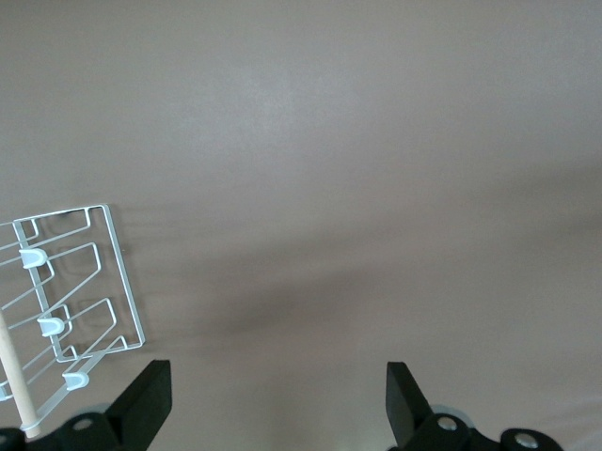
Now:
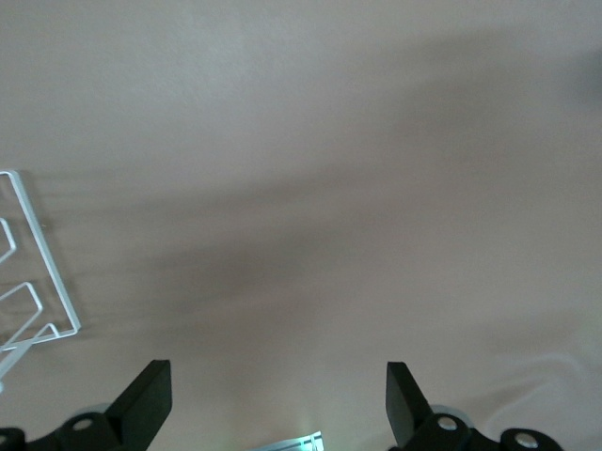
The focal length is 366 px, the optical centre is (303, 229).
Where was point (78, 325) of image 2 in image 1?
[143, 339]
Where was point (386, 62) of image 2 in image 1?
[415, 109]
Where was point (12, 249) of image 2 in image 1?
[98, 269]
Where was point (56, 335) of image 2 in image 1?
[125, 347]
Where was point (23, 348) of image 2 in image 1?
[98, 357]
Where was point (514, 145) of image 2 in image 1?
[543, 179]
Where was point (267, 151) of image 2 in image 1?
[311, 187]
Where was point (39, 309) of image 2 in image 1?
[114, 323]
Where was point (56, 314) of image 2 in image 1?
[127, 328]
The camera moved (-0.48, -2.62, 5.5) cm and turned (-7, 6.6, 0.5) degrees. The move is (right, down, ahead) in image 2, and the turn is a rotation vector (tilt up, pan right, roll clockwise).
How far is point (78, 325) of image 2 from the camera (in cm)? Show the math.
In image 1: (143, 339)
Lens distortion: small
Corrected for the turn = (143, 339) rotated by (7, -6.6, -0.5) degrees = (96, 298)
Shift in y = 298 - 325 = -27 px
Pixels from centre = 298 - 229 = 69 px
Depth = (focal length * move down - pixels from centre * move ahead) / shift = (366 * (-2.62) - 69 * 5.5) / (-27) = (-958.92 - 379.5) / (-27) = -1338.42 / (-27) = 49.6 cm
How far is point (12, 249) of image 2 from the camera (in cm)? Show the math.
In image 1: (98, 269)
Lens distortion: small
Corrected for the turn = (98, 269) rotated by (7, -6.6, -0.5) degrees = (40, 228)
Shift in x = 40 - 12 = 28 px
Pixels from centre = 40 - 303 = -263 px
Depth = (focal length * move right - pixels from centre * move ahead) / shift = (366 * (-0.48) - (-263) * 5.5) / 28 = (-175.68 - (-1446.5)) / 28 = 1270.82 / 28 = 45.4 cm
